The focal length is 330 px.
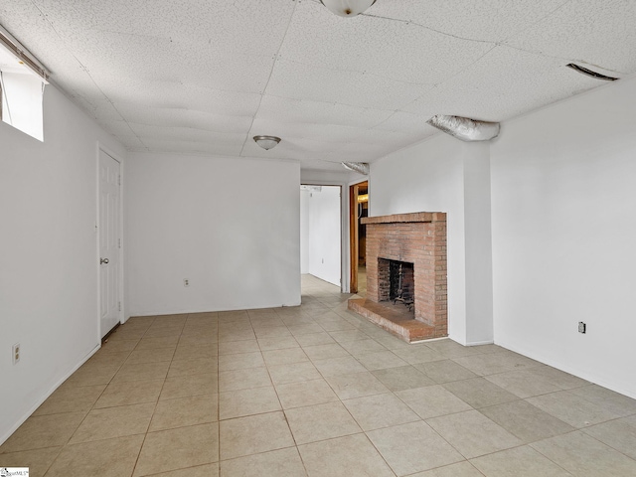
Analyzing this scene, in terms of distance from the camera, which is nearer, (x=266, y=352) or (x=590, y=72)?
(x=590, y=72)

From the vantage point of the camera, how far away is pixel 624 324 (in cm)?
243

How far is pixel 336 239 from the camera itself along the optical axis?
7043 millimetres

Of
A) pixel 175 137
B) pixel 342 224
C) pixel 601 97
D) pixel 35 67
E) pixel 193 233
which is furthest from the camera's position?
pixel 342 224

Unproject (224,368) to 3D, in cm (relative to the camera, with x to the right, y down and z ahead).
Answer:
(-83, 114, 292)

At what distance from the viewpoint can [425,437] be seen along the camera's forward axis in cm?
192

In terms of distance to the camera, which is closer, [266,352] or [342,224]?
[266,352]

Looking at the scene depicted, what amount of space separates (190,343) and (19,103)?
2530 millimetres

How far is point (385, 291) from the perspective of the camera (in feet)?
16.1

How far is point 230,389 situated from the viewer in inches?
99.7

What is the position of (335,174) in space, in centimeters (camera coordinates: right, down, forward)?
(33, -123, 636)

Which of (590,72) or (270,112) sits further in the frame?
(270,112)

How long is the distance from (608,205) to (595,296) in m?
0.72

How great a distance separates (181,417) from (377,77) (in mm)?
2714

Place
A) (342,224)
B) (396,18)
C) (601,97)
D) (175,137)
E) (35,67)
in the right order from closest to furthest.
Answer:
(396,18)
(35,67)
(601,97)
(175,137)
(342,224)

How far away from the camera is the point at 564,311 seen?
2.83 meters

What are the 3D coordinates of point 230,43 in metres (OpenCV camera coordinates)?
(-0.53, -1.17, 1.98)

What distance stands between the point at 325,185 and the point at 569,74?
425 centimetres

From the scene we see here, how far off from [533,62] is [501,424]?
7.75ft

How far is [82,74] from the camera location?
2375mm

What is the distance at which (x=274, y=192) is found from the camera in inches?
206

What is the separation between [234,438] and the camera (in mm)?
1920

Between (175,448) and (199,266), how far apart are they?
3317 millimetres
